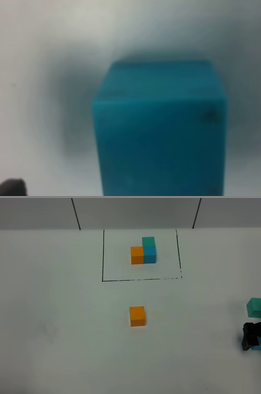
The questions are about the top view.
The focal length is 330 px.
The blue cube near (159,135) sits 1.3 inches from the gripper's fingertips.
